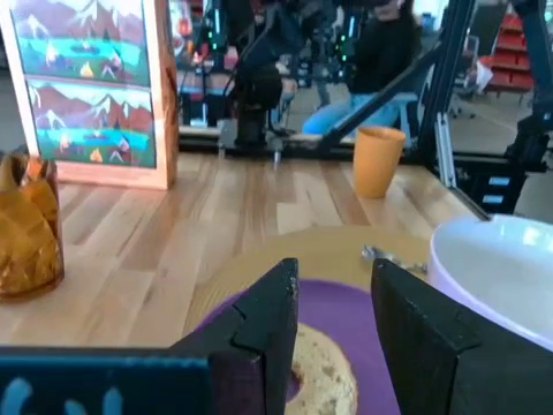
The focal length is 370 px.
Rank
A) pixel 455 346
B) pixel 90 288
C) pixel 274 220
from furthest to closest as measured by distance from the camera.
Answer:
pixel 274 220
pixel 90 288
pixel 455 346

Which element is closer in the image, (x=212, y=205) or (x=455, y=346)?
(x=455, y=346)

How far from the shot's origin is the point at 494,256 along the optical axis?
35.2 centimetres

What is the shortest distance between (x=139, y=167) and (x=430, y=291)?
1.798 ft

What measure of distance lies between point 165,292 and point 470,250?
0.988 feet

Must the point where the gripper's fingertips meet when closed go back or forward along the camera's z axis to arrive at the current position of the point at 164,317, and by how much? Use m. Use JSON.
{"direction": "forward", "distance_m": 0.235}

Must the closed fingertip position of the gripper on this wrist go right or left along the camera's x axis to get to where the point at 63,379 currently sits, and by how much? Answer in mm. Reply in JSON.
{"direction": "left", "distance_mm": 40}

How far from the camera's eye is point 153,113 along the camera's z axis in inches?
21.00

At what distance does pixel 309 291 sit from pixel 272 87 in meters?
0.458

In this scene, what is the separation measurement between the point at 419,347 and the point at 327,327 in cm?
26.4

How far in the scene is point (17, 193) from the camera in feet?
1.022

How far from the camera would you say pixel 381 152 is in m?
0.560

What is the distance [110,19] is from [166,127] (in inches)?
5.73

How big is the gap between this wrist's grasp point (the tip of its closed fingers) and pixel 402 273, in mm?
21

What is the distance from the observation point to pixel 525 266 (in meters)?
0.345

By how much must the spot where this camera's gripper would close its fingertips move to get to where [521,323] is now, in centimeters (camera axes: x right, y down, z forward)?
(20.1, 8.4, 20.7)

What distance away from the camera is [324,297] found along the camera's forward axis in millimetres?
346

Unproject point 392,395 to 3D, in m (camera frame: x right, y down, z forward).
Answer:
(0.085, 0.138, 0.265)

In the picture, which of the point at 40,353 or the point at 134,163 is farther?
the point at 134,163

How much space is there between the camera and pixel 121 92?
523mm

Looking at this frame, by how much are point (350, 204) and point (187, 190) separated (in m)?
0.253

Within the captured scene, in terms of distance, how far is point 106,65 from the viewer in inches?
19.93

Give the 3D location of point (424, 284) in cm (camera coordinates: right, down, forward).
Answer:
(3.5, 1.8, 8.4)

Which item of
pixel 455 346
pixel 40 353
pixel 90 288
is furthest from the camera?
pixel 90 288

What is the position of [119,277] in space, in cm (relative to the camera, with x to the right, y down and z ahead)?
(-15.9, 7.1, 39.1)

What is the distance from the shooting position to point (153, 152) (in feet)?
1.834
